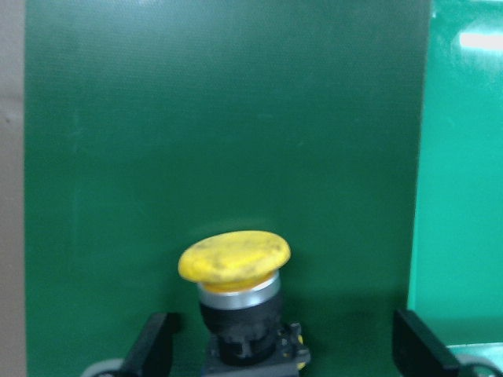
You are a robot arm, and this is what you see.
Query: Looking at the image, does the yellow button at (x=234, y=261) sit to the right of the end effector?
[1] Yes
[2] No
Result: [2] No
